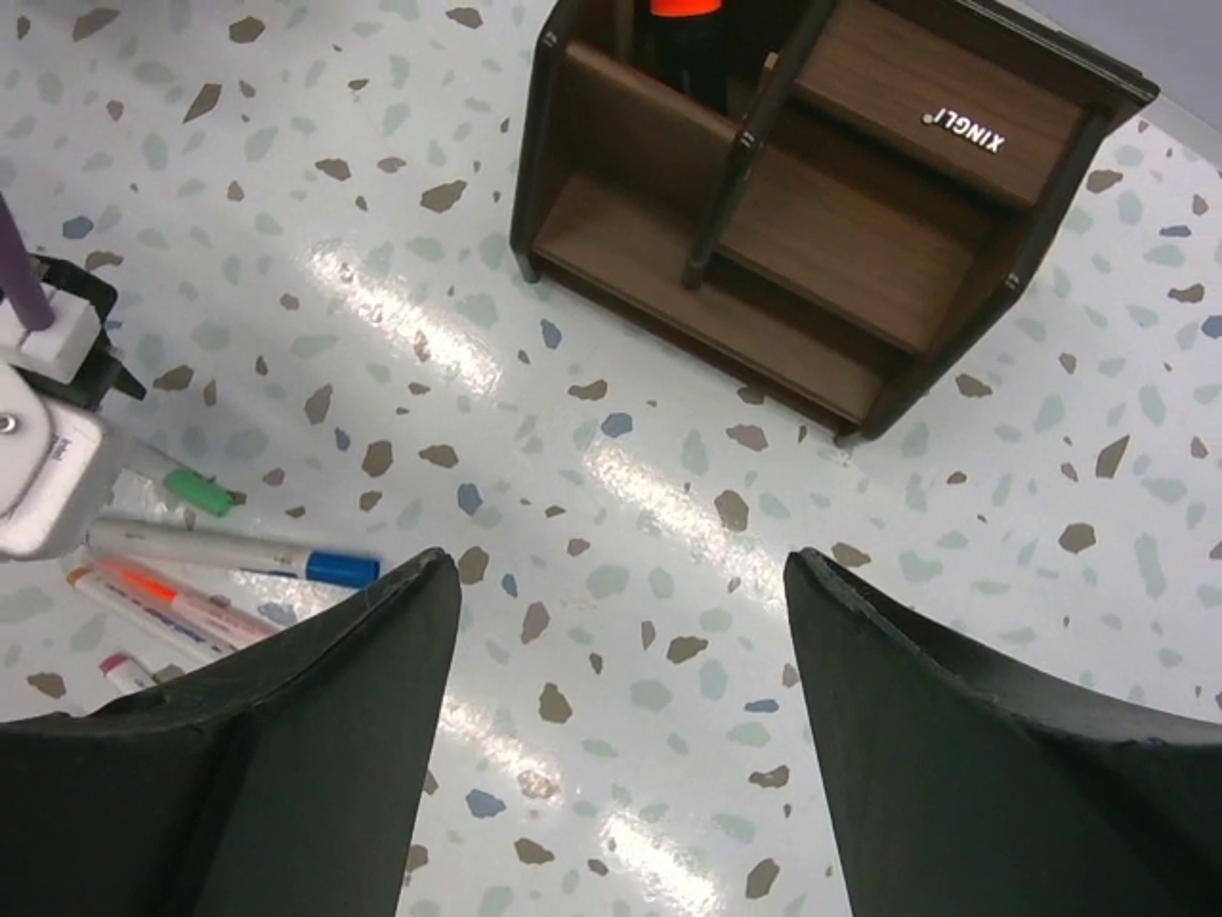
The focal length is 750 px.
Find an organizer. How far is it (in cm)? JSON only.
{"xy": [829, 237], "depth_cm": 29.6}
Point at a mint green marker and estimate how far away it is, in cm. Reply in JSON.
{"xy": [188, 486], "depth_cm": 36.1}
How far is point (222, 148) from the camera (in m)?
0.386
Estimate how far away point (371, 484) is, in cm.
37.0
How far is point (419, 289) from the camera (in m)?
0.380
